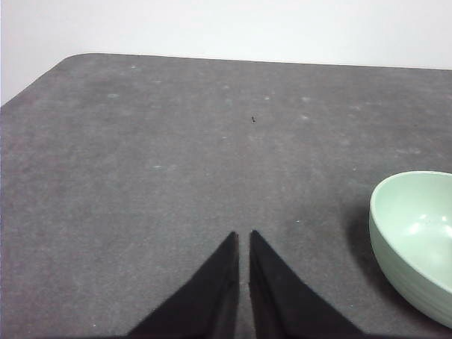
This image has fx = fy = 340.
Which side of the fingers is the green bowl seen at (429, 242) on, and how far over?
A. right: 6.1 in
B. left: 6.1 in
A
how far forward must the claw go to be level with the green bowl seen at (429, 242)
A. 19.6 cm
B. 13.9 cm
B
